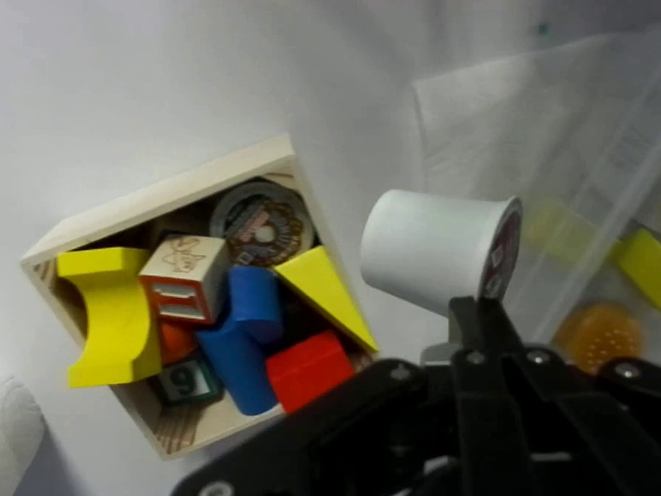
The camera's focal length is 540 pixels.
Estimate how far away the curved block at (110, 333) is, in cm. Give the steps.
Physical size ≈ 5.9 cm
Opposite edges: (102, 249), (116, 383)
Size in pixels = √((116 − 102)² + (383 − 249)²) = 135 px
Depth = focal length × physical size ÷ size in pixels = 540 × 5.9 ÷ 135 = 23.6 cm
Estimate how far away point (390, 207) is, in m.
0.192
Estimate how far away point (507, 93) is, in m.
0.316
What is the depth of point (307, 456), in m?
0.094
